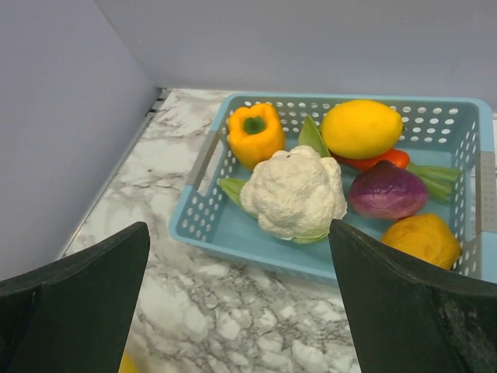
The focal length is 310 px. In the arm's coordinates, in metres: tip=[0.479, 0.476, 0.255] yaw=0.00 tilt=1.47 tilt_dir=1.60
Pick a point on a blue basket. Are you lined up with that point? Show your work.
Blue basket: at (449, 134)
Spot straight below the gripper: (305, 318)
Offset right in the picture ~ 0.191 m
Offset up in the picture ~ 0.175 m
Picture right, in the arm's axes = (cos(yaw), sin(yaw)) = (cos(0.00), sin(0.00)) = (1.000, 0.000)
Picture up, in the arm's axes = (-sin(yaw), cos(yaw)) = (0.000, 1.000)
Move = offset right * picture right + offset up * picture up = 0.191 * (1.000, 0.000) + 0.175 * (0.000, 1.000) = (0.191, 0.175) m
New position = tip + move = (0.479, 0.476) + (0.191, 0.175) = (0.670, 0.651) m
Distance to move = sqrt(0.191**2 + 0.175**2) = 0.259 m
Lined up (within 0.02 m)? 0.259 >= 0.02, so no
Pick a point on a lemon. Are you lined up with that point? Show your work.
Lemon: at (361, 128)
Spot straight below the gripper: (305, 318)
Offset right in the picture ~ 0.090 m
Offset up in the picture ~ 0.155 m
Picture right, in the arm's axes = (cos(yaw), sin(yaw)) = (cos(0.00), sin(0.00)) = (1.000, 0.000)
Picture up, in the arm's axes = (-sin(yaw), cos(yaw)) = (0.000, 1.000)
Move = offset right * picture right + offset up * picture up = 0.090 * (1.000, 0.000) + 0.155 * (0.000, 1.000) = (0.090, 0.155) m
New position = tip + move = (0.479, 0.476) + (0.090, 0.155) = (0.569, 0.631) m
Distance to move = sqrt(0.090**2 + 0.155**2) = 0.179 m
Lined up (within 0.02 m)? 0.179 >= 0.02, so no
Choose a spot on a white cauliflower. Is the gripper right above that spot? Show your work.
White cauliflower: at (293, 196)
Spot straight below the gripper: (305, 318)
Offset right in the picture ~ 0.012 m (as if seen from straight overhead; perspective puts the point's pixel left of the landing spot)
Offset up in the picture ~ 0.100 m
Picture right, in the arm's axes = (cos(yaw), sin(yaw)) = (cos(0.00), sin(0.00)) = (1.000, 0.000)
Picture up, in the arm's axes = (-sin(yaw), cos(yaw)) = (0.000, 1.000)
Move = offset right * picture right + offset up * picture up = 0.012 * (1.000, 0.000) + 0.100 * (0.000, 1.000) = (0.012, 0.100) m
New position = tip + move = (0.479, 0.476) + (0.012, 0.100) = (0.491, 0.576) m
Distance to move = sqrt(0.012**2 + 0.100**2) = 0.101 m
Lined up (within 0.02 m)? 0.101 >= 0.02, so no
